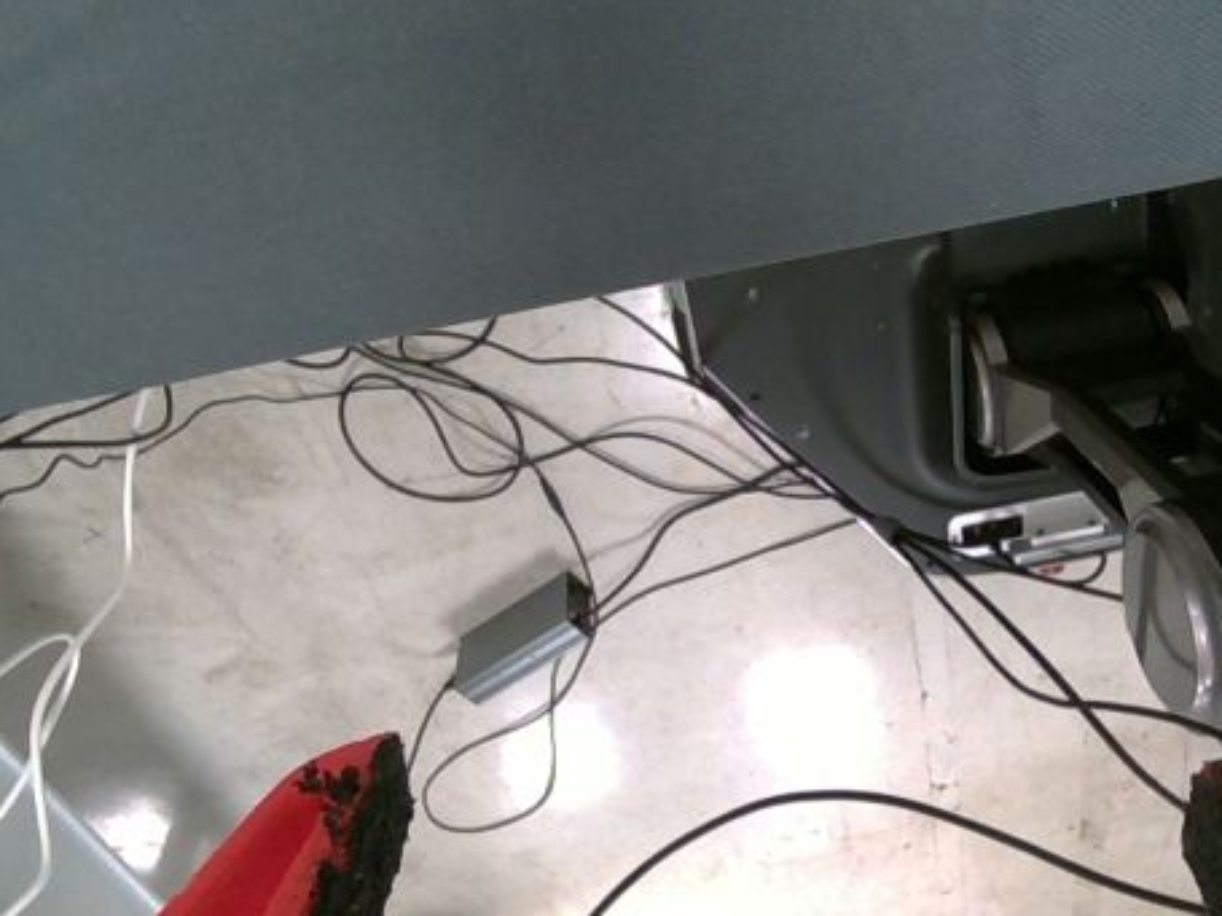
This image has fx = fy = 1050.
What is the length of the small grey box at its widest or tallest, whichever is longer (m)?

0.2 m

